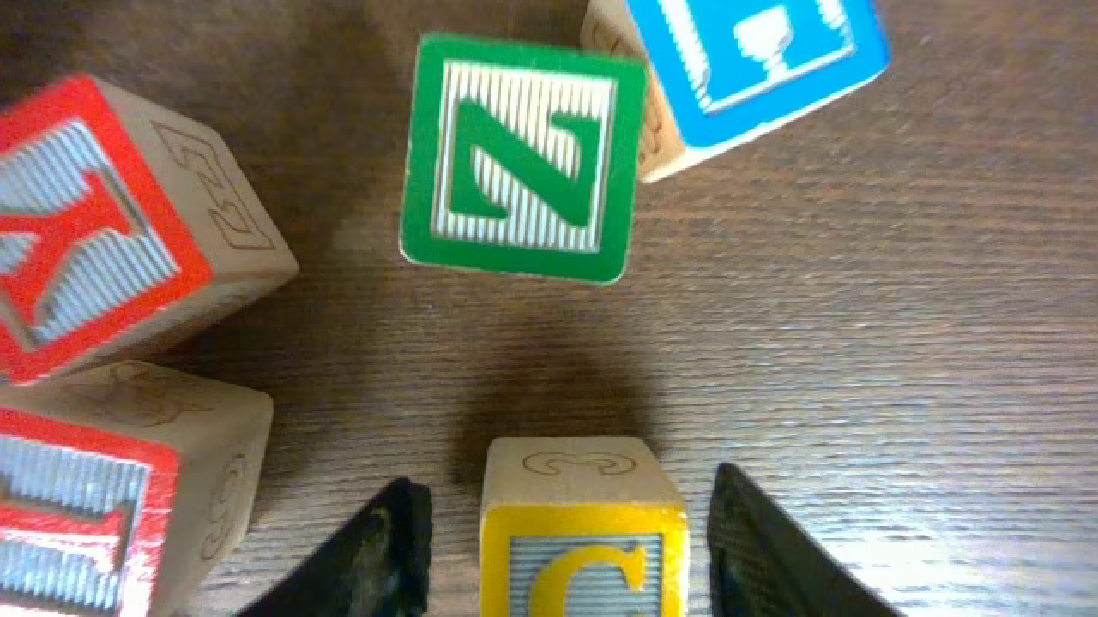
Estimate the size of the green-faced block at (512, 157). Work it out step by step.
Actual size ~ 3.0 cm
Opposite edges: (410, 147), (636, 171)
Size in pixels = sqrt((636 - 410)**2 + (171 - 147)**2) = 227 px
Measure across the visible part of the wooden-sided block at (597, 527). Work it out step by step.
Actual size ~ 2.9 cm
Opposite edges: (481, 527), (687, 527)
Size in pixels = 687 - 481 = 206 px
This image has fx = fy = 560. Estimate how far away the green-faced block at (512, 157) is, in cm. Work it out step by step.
Distance = focal length * actual size / size in pixels = 560 * 3.0 / 227 = 7.4 cm
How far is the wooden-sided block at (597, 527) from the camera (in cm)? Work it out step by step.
Distance = focal length * actual size / size in pixels = 560 * 2.9 / 206 = 7.9 cm
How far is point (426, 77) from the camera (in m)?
0.07
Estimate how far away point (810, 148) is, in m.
0.11
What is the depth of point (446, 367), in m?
0.11
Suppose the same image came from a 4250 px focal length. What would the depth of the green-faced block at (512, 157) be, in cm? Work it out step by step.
Distance = focal length * actual size / size in pixels = 4250 * 3.0 / 227 = 56.2 cm
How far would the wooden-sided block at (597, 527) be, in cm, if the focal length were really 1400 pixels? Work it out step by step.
Distance = focal length * actual size / size in pixels = 1400 * 2.9 / 206 = 19.7 cm
